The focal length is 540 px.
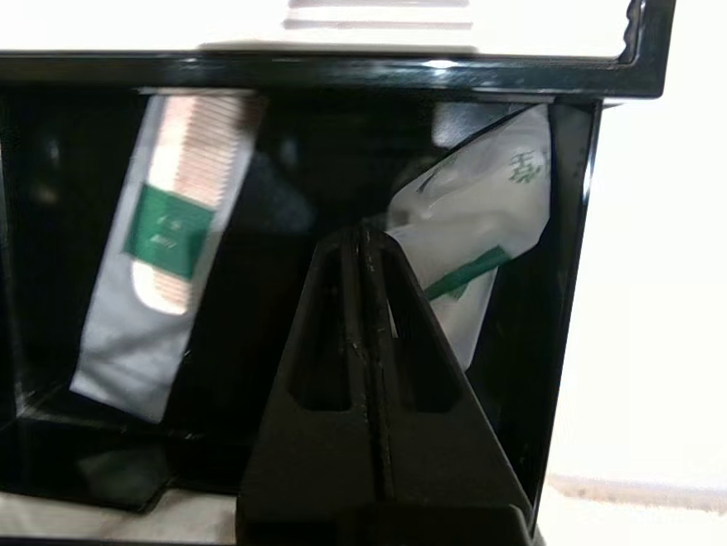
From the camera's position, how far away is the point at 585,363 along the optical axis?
0.21m

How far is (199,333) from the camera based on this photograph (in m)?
0.20

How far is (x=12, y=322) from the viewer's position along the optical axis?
0.20 meters

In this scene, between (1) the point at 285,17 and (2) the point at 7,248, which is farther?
(2) the point at 7,248

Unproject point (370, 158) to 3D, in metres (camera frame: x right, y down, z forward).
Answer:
(0.002, -0.039, 0.183)

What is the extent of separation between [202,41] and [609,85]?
0.10 metres

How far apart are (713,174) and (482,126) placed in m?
0.08

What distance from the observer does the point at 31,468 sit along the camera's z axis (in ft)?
0.61

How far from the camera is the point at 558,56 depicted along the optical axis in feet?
0.42

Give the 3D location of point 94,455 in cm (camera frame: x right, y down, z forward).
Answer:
(-10.2, 6.9, 19.6)

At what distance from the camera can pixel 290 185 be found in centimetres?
18.6

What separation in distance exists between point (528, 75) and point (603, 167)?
80mm

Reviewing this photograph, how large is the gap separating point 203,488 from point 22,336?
0.10m

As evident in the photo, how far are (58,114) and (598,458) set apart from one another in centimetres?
24.0

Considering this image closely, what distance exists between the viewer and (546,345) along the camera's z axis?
167 mm

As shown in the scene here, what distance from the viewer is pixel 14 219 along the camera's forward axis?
19.4 cm

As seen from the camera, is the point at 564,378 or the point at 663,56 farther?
the point at 564,378

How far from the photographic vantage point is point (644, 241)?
0.20 metres

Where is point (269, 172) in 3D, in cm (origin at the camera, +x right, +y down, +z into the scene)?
(-3.3, -3.5, 18.5)

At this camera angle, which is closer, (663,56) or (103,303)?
(663,56)

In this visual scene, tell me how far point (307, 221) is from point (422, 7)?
0.08 meters
